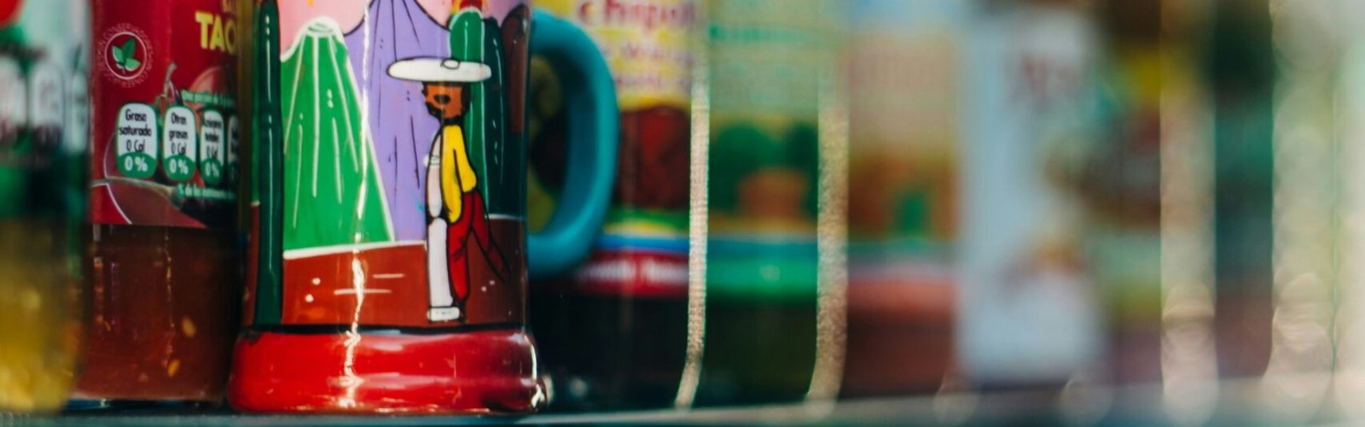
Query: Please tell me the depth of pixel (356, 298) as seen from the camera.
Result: ~65.2 cm
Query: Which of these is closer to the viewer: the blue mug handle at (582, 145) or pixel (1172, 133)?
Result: the blue mug handle at (582, 145)
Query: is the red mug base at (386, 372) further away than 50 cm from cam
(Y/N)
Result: Y
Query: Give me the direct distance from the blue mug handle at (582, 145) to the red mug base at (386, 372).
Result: ~12.1 cm
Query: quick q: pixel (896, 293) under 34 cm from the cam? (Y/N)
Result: N
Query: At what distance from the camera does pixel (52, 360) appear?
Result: ~64.4 cm
